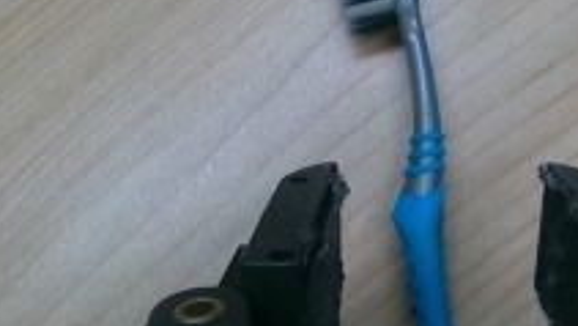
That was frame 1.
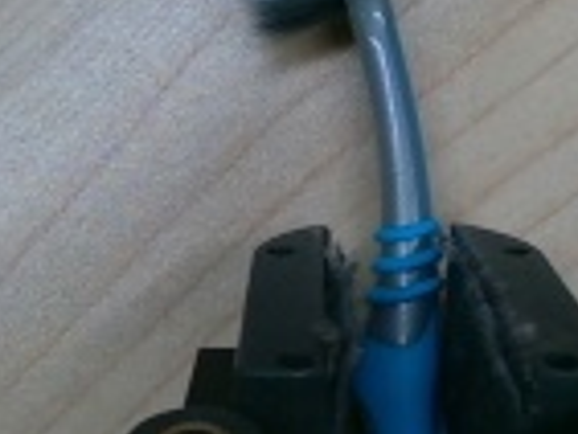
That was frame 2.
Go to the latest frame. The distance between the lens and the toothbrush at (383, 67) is 9.4 centimetres.
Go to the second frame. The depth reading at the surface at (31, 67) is 11.9 centimetres.
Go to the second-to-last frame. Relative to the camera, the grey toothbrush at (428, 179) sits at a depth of 12.3 centimetres.
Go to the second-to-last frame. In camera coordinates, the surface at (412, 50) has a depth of 13.3 centimetres.
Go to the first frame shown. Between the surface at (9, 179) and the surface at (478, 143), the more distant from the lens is the surface at (9, 179).
